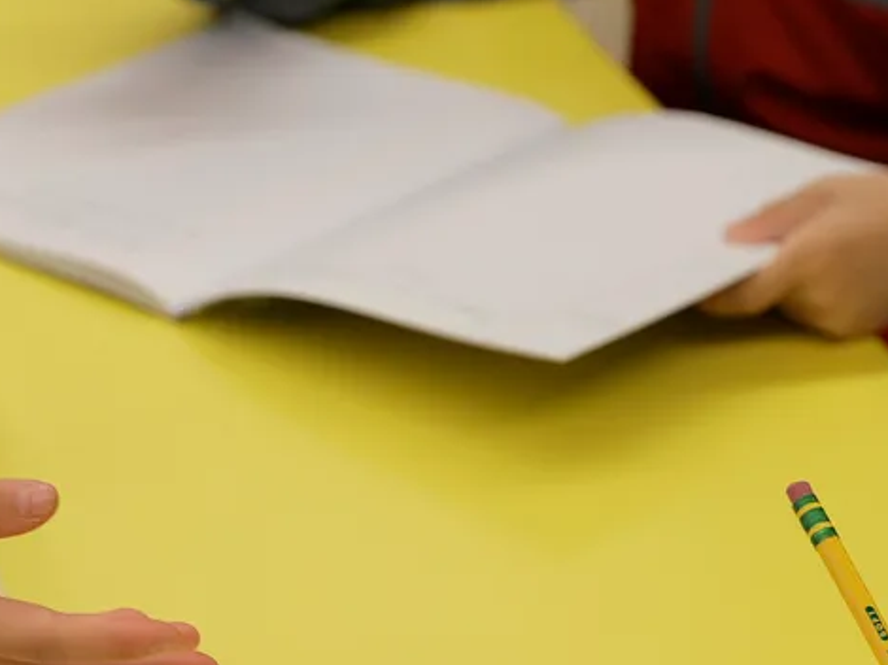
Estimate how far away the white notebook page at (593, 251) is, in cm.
109.7
